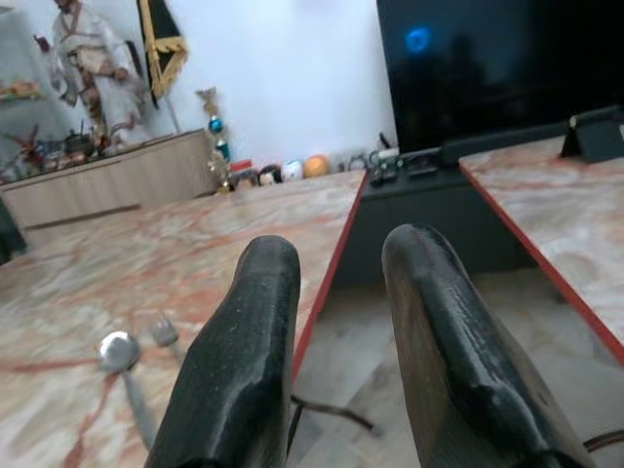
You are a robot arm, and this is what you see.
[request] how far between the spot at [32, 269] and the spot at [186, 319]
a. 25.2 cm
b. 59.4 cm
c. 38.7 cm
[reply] b
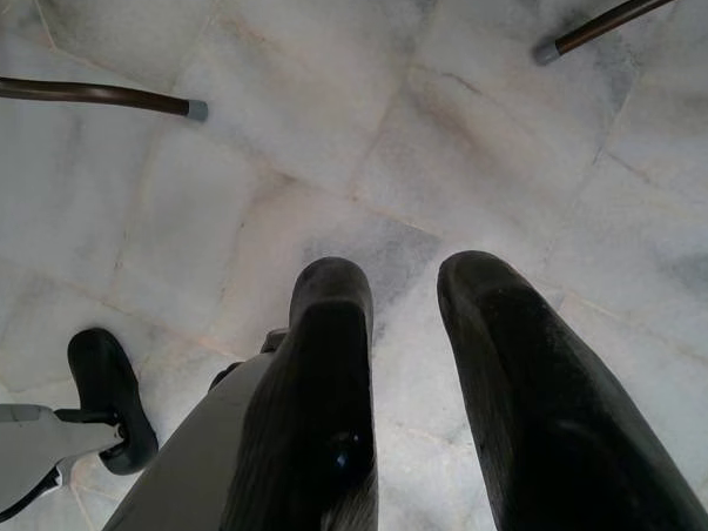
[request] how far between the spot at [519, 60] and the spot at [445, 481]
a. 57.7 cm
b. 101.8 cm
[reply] a
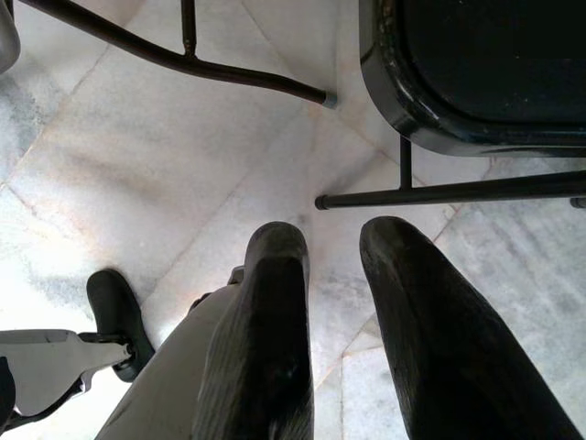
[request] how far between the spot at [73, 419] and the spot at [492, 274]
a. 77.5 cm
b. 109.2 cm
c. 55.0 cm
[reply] a
